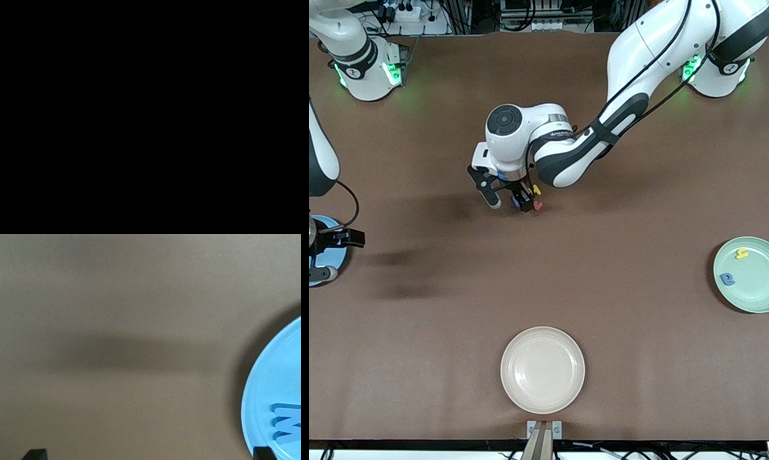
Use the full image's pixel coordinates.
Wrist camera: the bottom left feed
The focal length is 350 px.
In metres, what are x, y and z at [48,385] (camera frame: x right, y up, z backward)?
(-0.093, -0.035, -0.329)

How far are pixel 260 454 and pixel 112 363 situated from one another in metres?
0.195

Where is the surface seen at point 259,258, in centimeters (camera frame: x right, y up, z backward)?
(8.8, 7.1, -27.1)

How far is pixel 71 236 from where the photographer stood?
28.2cm

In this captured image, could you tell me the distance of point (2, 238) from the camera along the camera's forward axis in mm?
288

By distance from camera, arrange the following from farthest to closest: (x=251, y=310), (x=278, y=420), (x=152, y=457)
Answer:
(x=152, y=457)
(x=278, y=420)
(x=251, y=310)

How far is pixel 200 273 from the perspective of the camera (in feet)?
0.920

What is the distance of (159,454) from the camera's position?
13.47 inches

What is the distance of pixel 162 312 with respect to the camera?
295 millimetres

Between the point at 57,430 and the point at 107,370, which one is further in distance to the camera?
the point at 57,430

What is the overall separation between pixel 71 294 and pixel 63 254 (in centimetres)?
3.4

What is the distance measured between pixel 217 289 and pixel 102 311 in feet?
0.326

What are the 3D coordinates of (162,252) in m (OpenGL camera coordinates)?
(0.010, 0.077, -0.278)

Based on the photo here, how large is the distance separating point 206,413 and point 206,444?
33mm

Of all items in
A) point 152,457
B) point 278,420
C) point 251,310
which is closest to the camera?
point 251,310

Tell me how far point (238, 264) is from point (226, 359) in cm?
8.3

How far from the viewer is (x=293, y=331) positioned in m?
0.277

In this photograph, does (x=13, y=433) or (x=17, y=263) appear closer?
(x=17, y=263)

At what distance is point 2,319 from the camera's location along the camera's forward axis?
1.024 ft

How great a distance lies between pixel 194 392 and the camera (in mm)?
316

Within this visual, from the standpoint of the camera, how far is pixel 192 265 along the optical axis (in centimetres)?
27.9

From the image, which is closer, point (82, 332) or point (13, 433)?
point (82, 332)
